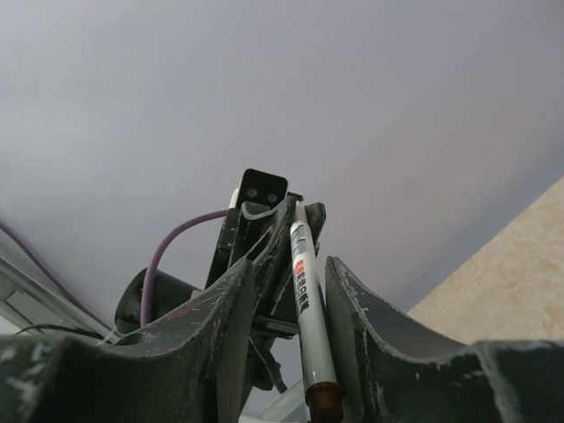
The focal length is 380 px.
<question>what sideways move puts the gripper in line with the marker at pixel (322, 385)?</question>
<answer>0.9 cm to the right.</answer>
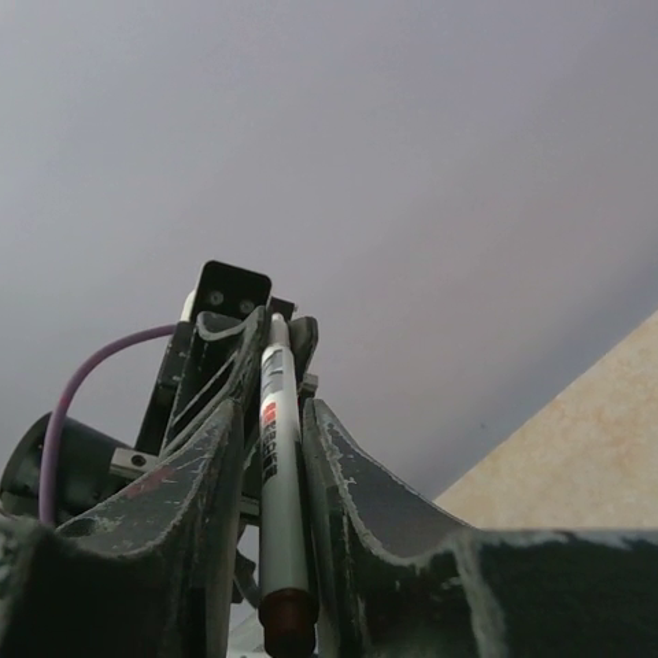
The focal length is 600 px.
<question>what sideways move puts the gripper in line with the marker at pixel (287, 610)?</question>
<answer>0.3 cm to the right.</answer>
